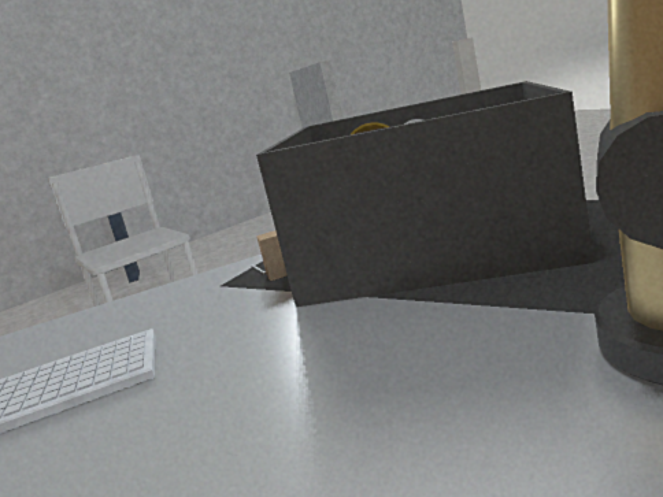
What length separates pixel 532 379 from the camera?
0.49 m

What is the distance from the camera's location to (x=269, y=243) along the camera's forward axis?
0.87m

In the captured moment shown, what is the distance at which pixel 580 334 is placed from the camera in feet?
1.76

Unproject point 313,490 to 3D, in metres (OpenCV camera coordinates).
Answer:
(-0.013, 0.182, 0.431)

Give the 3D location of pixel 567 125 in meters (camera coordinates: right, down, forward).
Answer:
(0.284, -0.149, 0.621)

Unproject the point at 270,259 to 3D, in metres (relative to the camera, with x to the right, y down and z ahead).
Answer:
(-0.098, 0.015, 0.881)

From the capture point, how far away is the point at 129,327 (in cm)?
84.4

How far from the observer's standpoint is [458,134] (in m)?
0.65

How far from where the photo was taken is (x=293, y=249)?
0.74 m

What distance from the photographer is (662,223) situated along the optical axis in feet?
1.30

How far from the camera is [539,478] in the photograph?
0.39 metres

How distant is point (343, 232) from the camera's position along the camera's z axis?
71.6cm
